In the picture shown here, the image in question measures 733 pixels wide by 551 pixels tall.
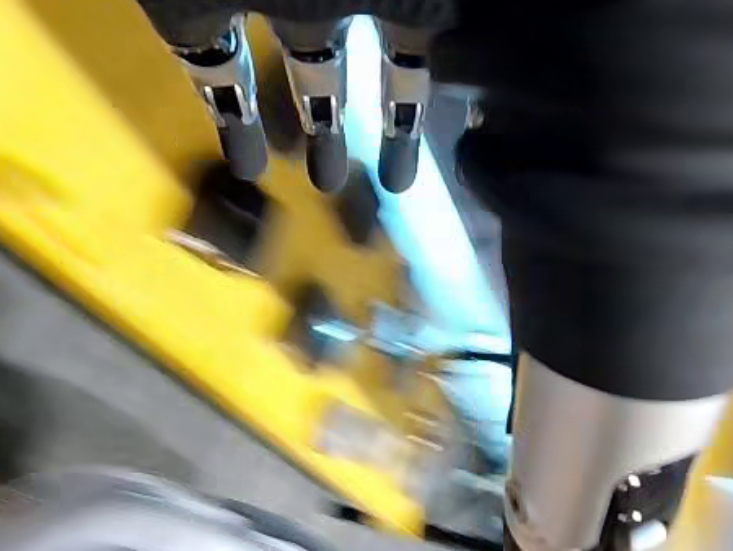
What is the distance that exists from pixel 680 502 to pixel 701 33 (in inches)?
3.65

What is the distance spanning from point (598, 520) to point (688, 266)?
0.220 feet

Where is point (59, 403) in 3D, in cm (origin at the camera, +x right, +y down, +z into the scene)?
(-33.4, 14.0, 54.6)

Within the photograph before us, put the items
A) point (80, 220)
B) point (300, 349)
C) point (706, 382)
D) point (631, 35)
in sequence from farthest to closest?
point (300, 349) > point (80, 220) > point (706, 382) > point (631, 35)

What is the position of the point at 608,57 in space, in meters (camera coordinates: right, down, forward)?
(0.024, -0.021, 0.049)

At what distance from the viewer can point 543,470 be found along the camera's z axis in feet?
0.325

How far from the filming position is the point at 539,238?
2.58 inches

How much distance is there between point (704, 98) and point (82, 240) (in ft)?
1.327

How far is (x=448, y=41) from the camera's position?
0.209 ft

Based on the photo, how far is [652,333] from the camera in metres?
0.067

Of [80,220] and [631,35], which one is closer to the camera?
[631,35]

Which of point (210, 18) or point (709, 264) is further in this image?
point (210, 18)

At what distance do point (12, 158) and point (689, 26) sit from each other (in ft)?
1.284

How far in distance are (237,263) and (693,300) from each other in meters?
0.464

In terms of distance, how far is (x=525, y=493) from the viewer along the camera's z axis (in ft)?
0.361

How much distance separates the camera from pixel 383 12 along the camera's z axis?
2.79 inches

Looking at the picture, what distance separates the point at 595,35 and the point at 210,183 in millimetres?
462

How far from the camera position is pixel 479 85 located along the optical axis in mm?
62

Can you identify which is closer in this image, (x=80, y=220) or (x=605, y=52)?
(x=605, y=52)

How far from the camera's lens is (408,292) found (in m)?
0.852

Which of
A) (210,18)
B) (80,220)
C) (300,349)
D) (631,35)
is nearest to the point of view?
(631,35)

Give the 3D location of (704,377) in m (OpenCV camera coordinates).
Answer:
(0.050, 0.015, 0.070)

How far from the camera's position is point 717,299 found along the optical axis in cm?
6.1
